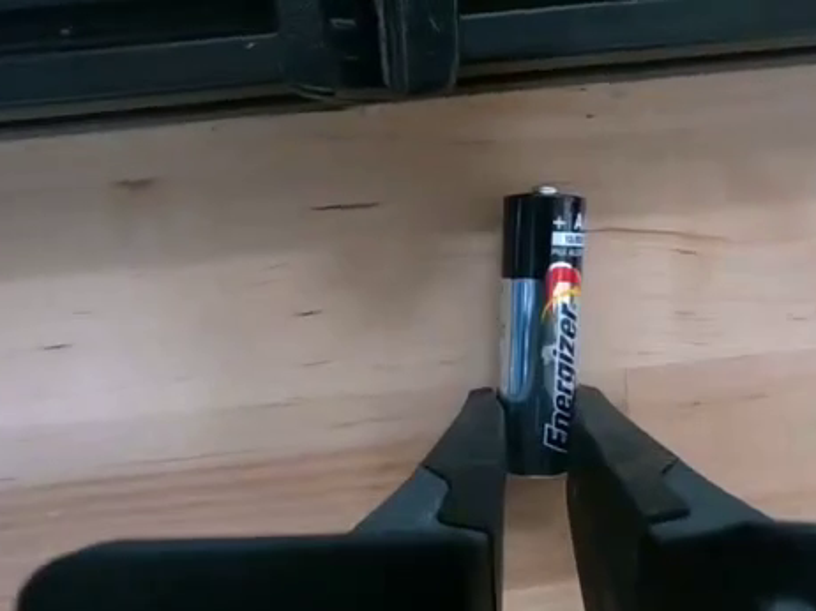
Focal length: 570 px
<question>Before I do anything, I need to know how wide the black battery is. In mm, please. No need to be exact.</question>
<answer>12mm.</answer>
<question>Camera distance of the black battery?
[a] 40mm
[b] 61mm
[c] 93mm</question>
<answer>c</answer>
<question>Before I go further, how long is the black battery?
[a] 47mm
[b] 71mm</question>
<answer>a</answer>
